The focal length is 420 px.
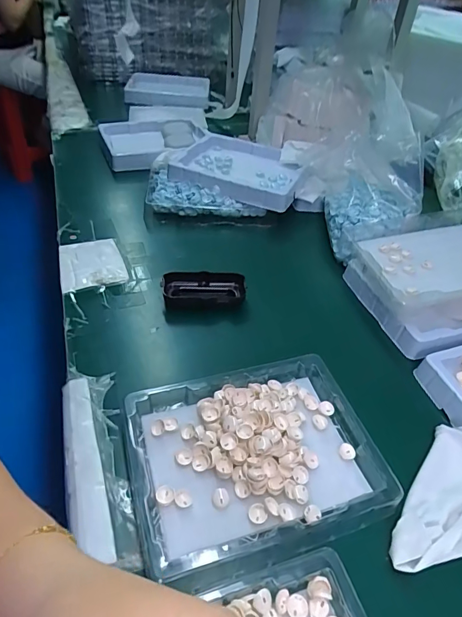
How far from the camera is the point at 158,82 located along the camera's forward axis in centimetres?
119.3

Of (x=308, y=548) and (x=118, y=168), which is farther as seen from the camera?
(x=118, y=168)

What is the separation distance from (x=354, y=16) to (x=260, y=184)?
0.569 metres

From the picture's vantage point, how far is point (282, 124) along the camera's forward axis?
830mm

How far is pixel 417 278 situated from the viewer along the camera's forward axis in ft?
1.733

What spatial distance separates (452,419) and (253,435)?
225mm

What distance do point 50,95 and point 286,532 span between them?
1266 millimetres

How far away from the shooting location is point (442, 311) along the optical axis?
0.519 meters

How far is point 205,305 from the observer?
1.773 ft

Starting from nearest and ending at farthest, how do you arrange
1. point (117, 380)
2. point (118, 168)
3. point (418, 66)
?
point (117, 380) → point (118, 168) → point (418, 66)

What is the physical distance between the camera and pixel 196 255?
2.260ft

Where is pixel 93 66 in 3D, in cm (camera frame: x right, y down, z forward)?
(-40.3, -71.0, 122.5)

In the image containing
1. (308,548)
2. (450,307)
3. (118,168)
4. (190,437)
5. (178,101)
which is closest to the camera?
(308,548)

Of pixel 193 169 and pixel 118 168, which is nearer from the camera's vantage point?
pixel 193 169

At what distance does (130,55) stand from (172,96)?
13.9cm

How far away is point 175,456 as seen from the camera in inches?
15.16

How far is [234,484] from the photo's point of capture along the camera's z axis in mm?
368

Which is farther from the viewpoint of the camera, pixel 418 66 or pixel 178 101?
pixel 178 101

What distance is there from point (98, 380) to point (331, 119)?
0.667 meters

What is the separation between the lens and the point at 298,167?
0.731 meters

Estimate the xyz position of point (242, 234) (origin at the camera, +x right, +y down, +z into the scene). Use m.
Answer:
(0.019, -0.126, 0.705)

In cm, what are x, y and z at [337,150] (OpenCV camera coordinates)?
(18.3, -27.2, 71.7)

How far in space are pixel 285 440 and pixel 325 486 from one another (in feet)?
0.169
